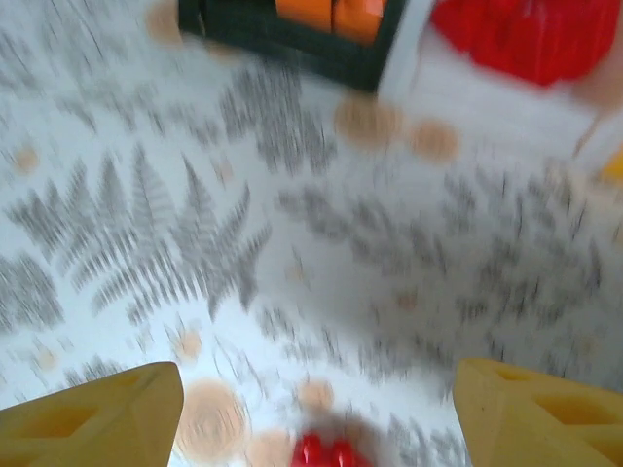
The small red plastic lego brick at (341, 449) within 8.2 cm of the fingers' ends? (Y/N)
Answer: N.
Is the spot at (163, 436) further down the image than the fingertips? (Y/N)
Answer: Y.
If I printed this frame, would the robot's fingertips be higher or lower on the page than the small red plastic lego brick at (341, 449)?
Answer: Higher.
